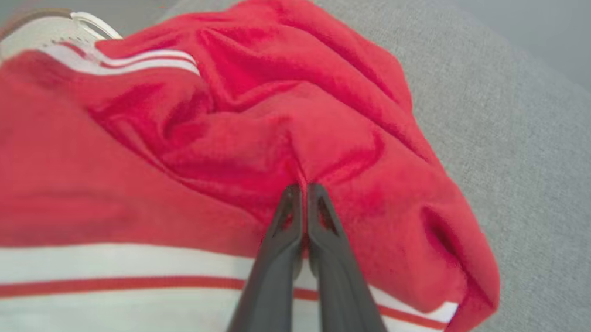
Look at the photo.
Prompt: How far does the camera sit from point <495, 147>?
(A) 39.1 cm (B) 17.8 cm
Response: (B)

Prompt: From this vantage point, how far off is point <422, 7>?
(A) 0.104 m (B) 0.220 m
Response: (B)

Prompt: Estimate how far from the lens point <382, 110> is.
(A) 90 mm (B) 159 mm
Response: (B)

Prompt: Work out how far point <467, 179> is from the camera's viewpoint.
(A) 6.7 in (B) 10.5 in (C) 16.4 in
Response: (A)

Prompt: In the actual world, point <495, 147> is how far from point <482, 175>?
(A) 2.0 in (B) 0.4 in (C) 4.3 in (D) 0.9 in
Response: (D)

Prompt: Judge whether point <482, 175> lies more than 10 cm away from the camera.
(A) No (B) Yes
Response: (B)

